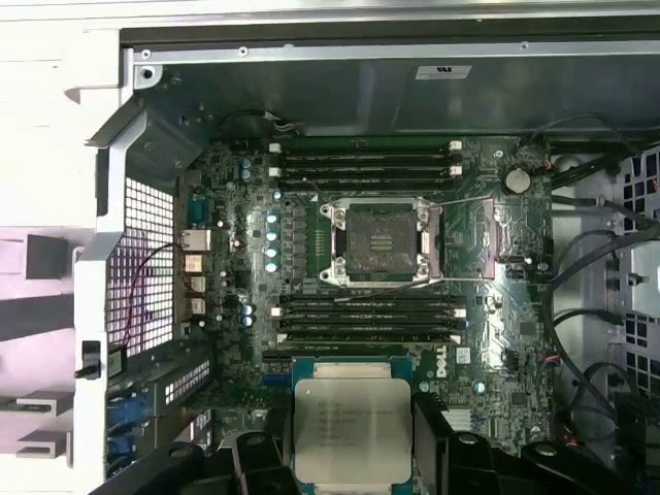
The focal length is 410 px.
Operator: Would the spot at (41, 97) be farther from the viewpoint than the spot at (117, 193)?
Options: Yes | No
Robot: Yes
Operator: Depth reading at the spot at (286, 226)?
Options: 0.62 m | 0.35 m
Robot: 0.35 m
Operator: Less than 0.5 m from the camera: is that where the spot at (588, 287) is?
Options: No | Yes
Robot: Yes
Operator: Camera-to-spot at (350, 200) range?
Options: 0.35 m | 0.70 m
Robot: 0.35 m
Operator: please estimate depth for the spot at (466, 123)
Options: 0.03 m | 0.33 m | 0.07 m | 0.15 m
Robot: 0.33 m
Operator: How far into the scene is the spot at (591, 299), counting from the camera?
Options: 0.35 m | 0.75 m
Robot: 0.35 m
